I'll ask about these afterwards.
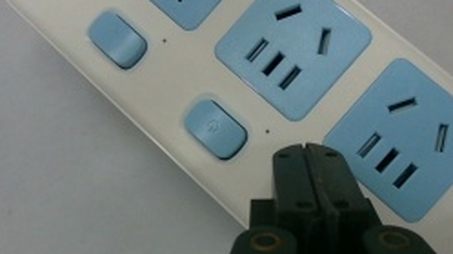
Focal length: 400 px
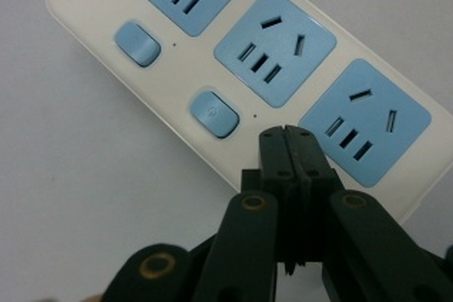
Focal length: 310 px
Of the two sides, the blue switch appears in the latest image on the left.
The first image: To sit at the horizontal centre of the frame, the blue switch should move right.
